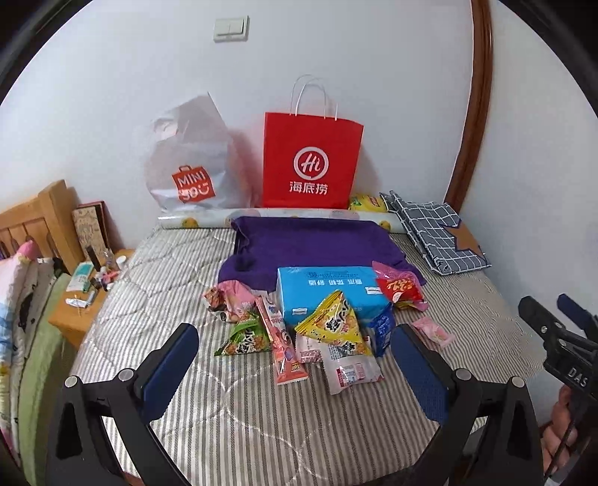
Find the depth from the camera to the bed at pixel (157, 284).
355mm
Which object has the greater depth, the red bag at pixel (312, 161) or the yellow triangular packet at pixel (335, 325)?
the red bag
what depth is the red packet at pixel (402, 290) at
290mm
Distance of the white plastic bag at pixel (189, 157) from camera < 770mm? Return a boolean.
true
